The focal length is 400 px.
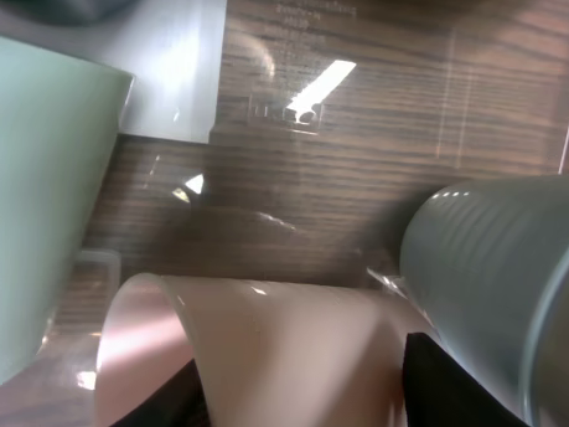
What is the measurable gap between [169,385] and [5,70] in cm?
6.2

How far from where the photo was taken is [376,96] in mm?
154

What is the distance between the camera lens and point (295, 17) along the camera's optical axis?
145 mm

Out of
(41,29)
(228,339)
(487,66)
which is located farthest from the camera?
(487,66)

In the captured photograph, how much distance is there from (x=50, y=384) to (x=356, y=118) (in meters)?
0.15

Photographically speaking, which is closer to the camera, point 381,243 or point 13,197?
point 13,197

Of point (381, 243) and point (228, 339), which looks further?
point (381, 243)

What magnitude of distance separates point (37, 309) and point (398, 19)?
0.495 ft

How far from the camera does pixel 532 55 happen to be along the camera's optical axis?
159mm

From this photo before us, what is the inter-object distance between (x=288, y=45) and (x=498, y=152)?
98mm

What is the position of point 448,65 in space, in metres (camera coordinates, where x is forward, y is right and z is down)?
(0.155, 0.066, -0.059)

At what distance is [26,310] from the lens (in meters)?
0.10

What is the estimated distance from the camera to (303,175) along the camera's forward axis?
0.15 meters

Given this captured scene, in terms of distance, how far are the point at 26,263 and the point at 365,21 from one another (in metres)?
0.13

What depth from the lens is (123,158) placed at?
0.481 feet

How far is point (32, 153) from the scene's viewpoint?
3.32 inches

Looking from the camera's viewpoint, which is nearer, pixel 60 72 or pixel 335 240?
pixel 60 72

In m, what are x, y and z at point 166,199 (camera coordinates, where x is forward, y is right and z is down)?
(0.151, -0.043, -0.005)

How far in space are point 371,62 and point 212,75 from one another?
0.06 metres

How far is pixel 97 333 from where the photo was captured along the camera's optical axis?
15.6 cm

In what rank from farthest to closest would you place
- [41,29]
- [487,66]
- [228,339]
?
[487,66], [41,29], [228,339]

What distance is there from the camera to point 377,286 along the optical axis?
0.549ft

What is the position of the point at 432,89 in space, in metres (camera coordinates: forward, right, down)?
(0.156, 0.059, -0.049)
